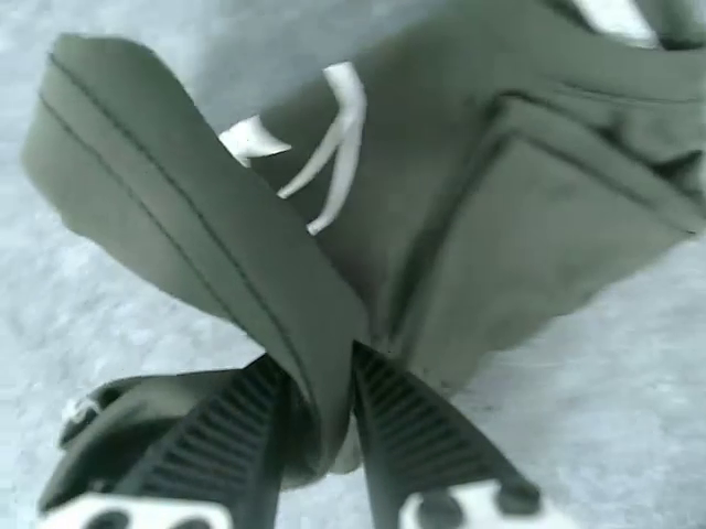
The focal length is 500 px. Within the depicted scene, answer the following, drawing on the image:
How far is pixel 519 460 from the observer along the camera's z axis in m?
0.244

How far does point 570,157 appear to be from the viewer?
0.194 metres

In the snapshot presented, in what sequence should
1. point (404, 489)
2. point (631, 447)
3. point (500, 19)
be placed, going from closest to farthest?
1. point (404, 489)
2. point (500, 19)
3. point (631, 447)

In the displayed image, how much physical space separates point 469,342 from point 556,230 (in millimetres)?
61

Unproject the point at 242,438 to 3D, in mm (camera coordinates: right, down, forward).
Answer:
(-21, 33, 95)

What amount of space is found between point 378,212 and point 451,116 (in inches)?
1.88

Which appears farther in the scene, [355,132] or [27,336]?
[27,336]

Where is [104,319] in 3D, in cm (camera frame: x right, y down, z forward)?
(-11.4, 2.5, 23.0)

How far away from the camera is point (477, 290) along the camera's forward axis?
21.4 centimetres

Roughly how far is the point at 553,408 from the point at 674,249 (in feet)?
0.293

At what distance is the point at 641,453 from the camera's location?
0.242 m

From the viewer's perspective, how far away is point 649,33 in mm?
181

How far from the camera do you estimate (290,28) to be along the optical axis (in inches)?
7.83

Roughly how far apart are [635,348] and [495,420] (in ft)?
0.235

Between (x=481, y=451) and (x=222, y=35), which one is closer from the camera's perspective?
(x=481, y=451)

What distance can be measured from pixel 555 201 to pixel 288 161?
10.7 cm

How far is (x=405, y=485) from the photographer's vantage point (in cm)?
8.3

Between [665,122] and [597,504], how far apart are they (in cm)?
18.4

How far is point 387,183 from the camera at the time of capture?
0.202 metres

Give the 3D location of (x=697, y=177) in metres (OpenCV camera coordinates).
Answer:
(0.133, -0.034, 0.192)

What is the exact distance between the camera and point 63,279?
226mm

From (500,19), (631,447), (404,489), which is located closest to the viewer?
(404,489)

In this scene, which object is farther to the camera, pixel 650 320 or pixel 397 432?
pixel 650 320
